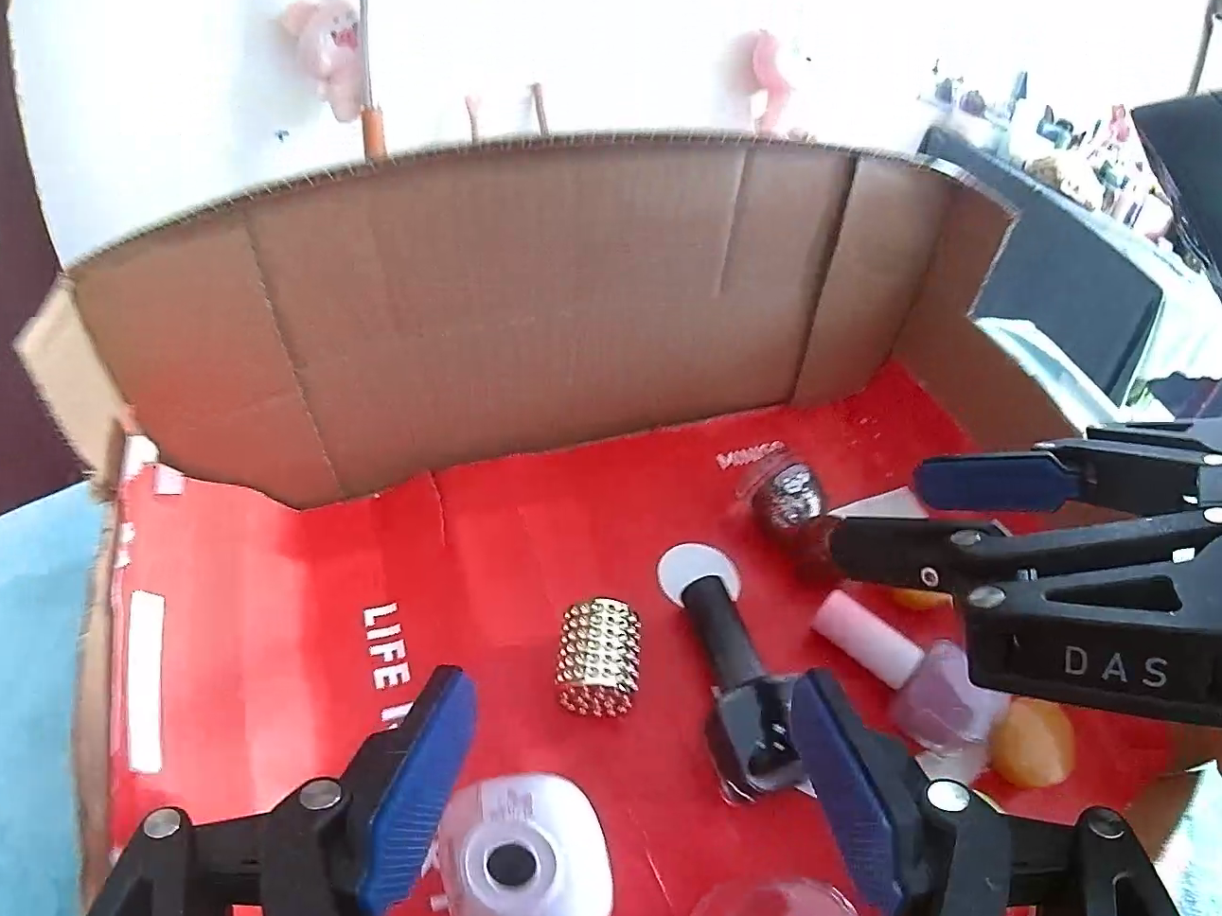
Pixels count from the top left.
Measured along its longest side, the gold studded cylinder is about 4 cm.
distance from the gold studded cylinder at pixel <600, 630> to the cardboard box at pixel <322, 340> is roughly 14 cm
